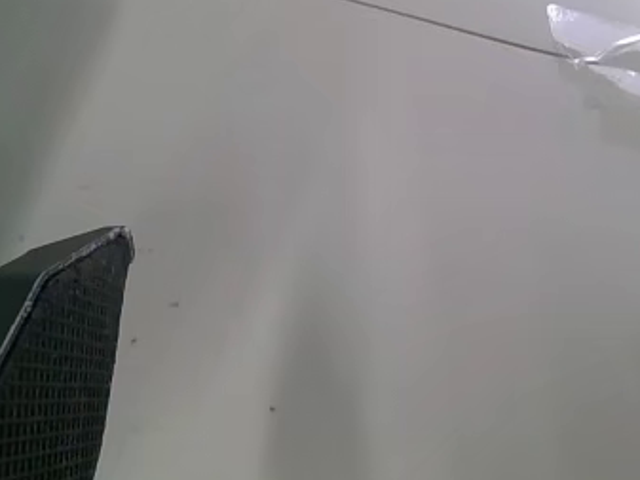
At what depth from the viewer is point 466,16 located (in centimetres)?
25.2

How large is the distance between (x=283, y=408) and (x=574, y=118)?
0.462ft

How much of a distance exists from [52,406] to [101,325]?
1.7 cm

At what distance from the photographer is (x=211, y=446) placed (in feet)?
0.497

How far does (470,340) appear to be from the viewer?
0.588 ft

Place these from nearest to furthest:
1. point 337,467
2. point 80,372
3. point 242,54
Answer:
point 80,372
point 337,467
point 242,54

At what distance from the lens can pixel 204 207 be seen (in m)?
0.180

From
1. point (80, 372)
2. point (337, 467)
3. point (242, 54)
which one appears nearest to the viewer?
point (80, 372)

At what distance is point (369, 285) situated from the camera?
18.1 centimetres

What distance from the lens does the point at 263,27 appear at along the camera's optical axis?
0.722 ft

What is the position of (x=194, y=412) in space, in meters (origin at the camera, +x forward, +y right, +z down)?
(0.154, -0.026, 0.035)

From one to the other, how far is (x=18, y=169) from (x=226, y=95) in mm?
59

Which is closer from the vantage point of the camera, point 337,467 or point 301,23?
point 337,467

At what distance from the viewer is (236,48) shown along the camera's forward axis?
0.697 ft

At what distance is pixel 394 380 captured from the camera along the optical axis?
17.0 centimetres

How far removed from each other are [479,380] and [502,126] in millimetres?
87

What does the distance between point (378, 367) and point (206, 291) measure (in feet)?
0.139

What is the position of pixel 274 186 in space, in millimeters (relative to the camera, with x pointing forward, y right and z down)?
(189, -12, -14)

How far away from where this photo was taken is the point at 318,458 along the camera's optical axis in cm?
15.6

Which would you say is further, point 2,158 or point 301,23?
point 301,23

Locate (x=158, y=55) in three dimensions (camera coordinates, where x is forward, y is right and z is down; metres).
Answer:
(0.203, -0.045, -0.051)

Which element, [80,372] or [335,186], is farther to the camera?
[335,186]

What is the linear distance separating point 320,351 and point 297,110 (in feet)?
0.233
